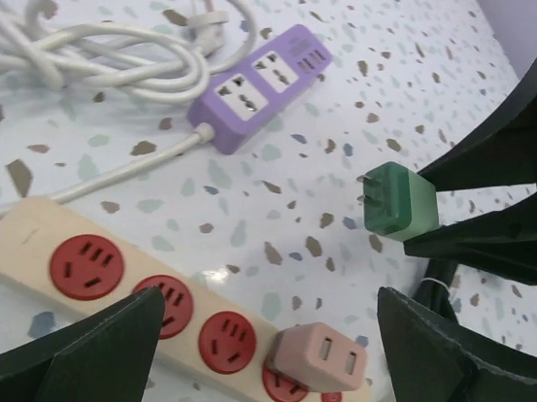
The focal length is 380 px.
[request] To get the green plug to the purple power strip, which way does it have to go in the frame: down or up?
[reply] up
[request] To come in line with the gripper, should the purple power strip be moved right or left in this photo?
[reply] left
[request] Look at the green plug: is the purple power strip to its left or its right in the photo?
[reply] left
[request] Which is true of the purple power strip compared with the green plug: it is farther from the camera, or it is closer to the camera?
[reply] farther
